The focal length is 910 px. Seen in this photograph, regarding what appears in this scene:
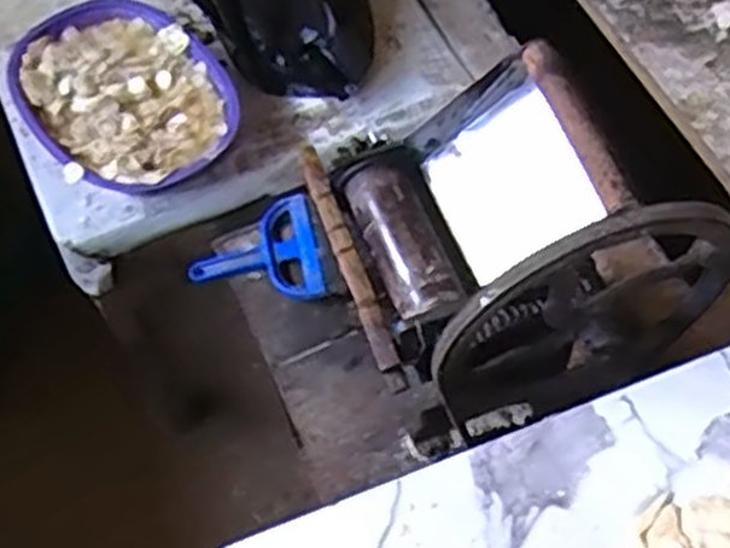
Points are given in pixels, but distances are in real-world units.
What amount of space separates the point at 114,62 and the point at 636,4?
65.6 cm

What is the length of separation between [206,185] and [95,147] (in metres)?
0.128

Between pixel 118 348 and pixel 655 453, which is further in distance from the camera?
pixel 118 348

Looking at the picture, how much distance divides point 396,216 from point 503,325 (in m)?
0.133

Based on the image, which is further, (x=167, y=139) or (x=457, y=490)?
(x=167, y=139)

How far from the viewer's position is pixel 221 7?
1.087m

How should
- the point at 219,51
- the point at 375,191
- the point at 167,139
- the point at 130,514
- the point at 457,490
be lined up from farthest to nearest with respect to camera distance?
the point at 130,514
the point at 219,51
the point at 167,139
the point at 375,191
the point at 457,490

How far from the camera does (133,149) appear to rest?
41.74 inches

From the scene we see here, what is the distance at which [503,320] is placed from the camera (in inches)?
27.50

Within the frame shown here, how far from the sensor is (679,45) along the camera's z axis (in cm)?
114.1

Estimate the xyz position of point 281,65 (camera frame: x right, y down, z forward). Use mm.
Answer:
(-99, -249, 1126)

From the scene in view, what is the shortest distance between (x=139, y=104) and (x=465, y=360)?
0.580m

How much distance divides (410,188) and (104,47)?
54.0 centimetres

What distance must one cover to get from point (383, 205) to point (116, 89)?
487 mm

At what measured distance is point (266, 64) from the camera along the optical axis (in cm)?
111.8

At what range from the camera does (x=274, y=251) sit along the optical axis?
1.022m

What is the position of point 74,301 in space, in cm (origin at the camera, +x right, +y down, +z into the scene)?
(-50.9, 5.0, 164.6)

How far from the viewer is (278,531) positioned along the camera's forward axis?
25.00 inches

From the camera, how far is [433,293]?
0.719m

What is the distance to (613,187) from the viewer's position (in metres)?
0.660

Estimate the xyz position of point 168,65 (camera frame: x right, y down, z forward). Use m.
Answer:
(-0.233, -0.248, 1.129)

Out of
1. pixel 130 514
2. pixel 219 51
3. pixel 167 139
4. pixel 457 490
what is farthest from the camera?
pixel 130 514

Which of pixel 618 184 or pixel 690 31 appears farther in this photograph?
pixel 690 31
